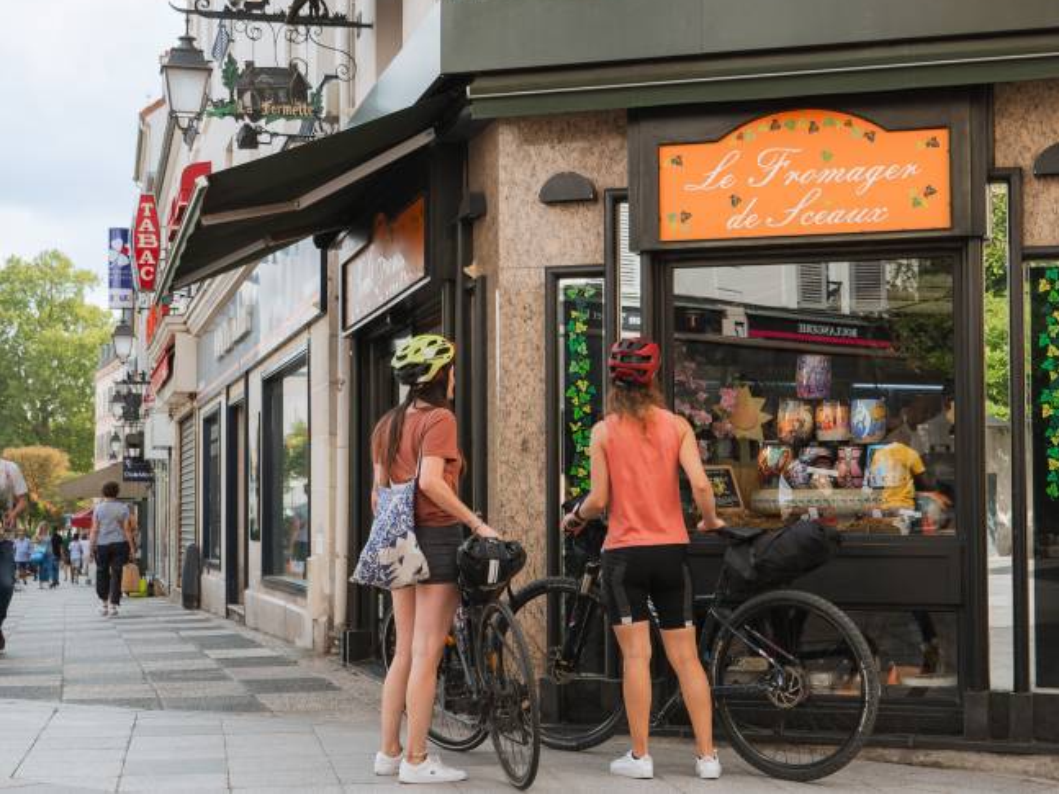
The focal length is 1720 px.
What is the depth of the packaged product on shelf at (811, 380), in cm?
877.3
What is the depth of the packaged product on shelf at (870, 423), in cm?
868.0
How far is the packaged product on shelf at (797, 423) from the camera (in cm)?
880.5
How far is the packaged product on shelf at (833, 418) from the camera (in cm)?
875.0
